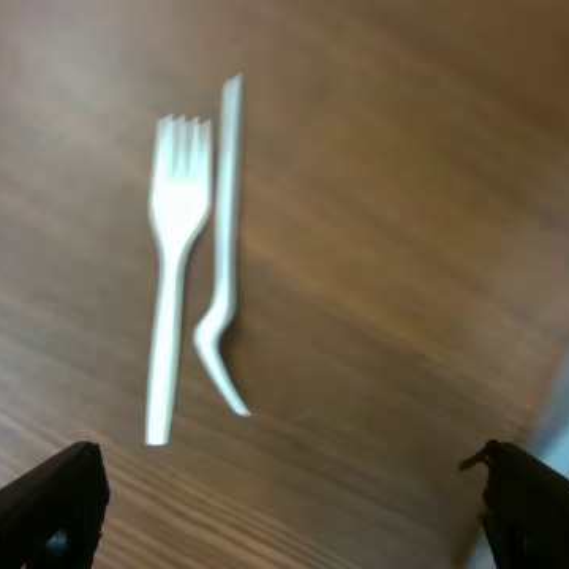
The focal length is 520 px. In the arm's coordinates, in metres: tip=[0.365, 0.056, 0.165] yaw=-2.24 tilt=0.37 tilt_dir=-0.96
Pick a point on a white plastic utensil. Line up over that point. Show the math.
White plastic utensil: pixel (220, 315)
Spot straight below the gripper: (260, 314)
Error right in the image ≈ -0.021 m
Error up in the image ≈ 0.000 m
Image right, in the arm's axes = (cos(yaw), sin(yaw)) = (cos(-2.24), sin(-2.24)) = (-0.620, -0.784)
Image up, in the arm's axes = (-sin(yaw), cos(yaw)) = (0.784, -0.620)
Move = error right × image right + error up × image up = -0.021 × (-0.620, -0.784) + 0.000 × (0.784, -0.620) = (0.013, 0.016) m
Goal = tip + move = (0.365, 0.056) + (0.013, 0.016) = (0.378, 0.072) m
Distance to move = √(0.013² + 0.016²) = 0.021 m
Lined up to begin with (within 0.02 m)? 0.021 ≥ 0.02, so no
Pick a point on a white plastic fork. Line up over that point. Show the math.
White plastic fork: pixel (180, 171)
Spot straight below the gripper: (260, 314)
Error right in the image ≈ -0.041 m
Error up in the image ≈ 0.074 m
Image right, in the arm's axes = (cos(yaw), sin(yaw)) = (cos(-2.24), sin(-2.24)) = (-0.620, -0.784)
Image up, in the arm's axes = (-sin(yaw), cos(yaw)) = (0.784, -0.620)
Move = error right × image right + error up × image up = -0.041 × (-0.620, -0.784) + 0.074 × (0.784, -0.620) = (0.083, -0.014) m
Goal = tip + move = (0.365, 0.056) + (0.083, -0.014) = (0.448, 0.042) m
Distance to move = √(0.083² + (-0.014)²) = 0.084 m
Lined up to begin with (within 0.02 m)? 0.084 ≥ 0.02, so no
